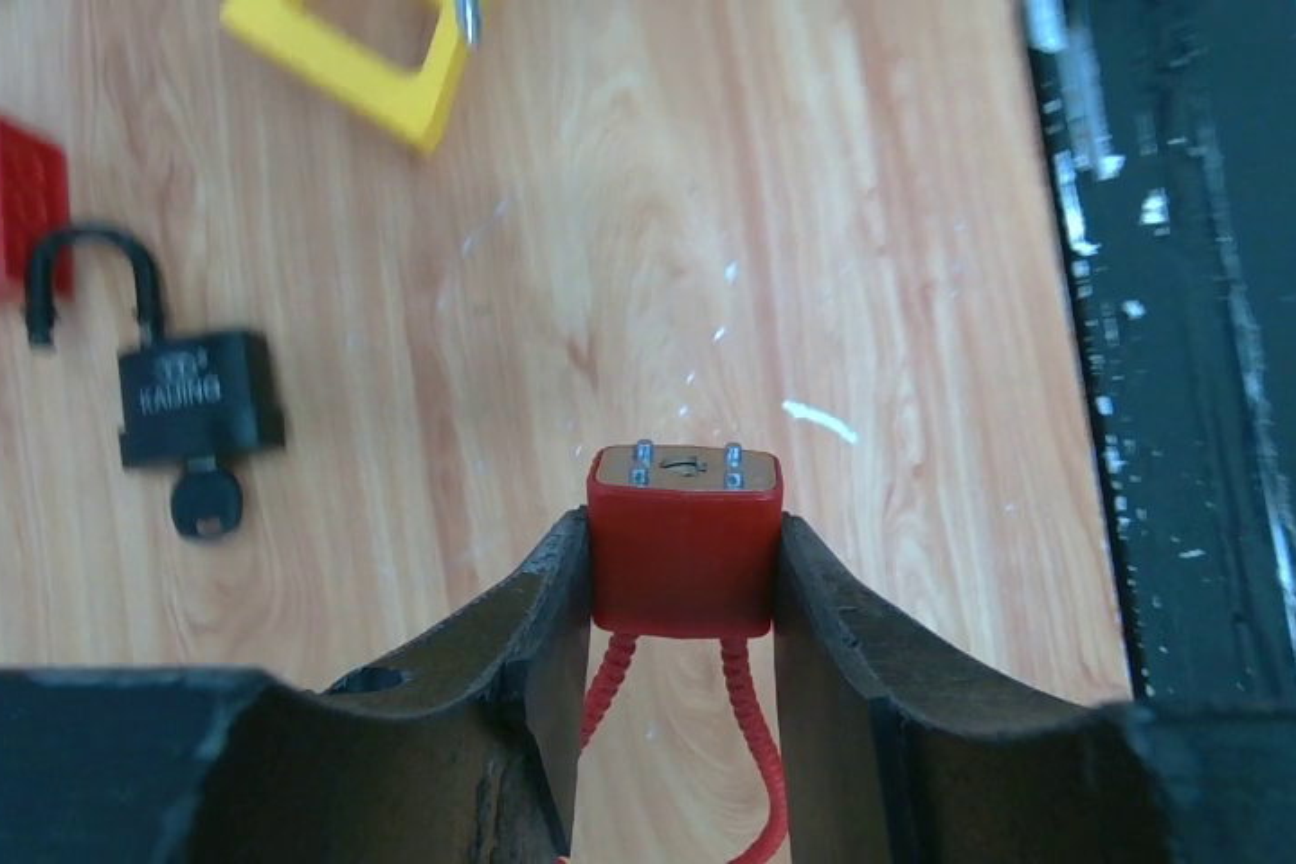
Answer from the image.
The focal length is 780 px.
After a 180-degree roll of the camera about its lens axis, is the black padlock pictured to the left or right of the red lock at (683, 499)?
right
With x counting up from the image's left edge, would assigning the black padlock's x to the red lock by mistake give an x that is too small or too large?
too small
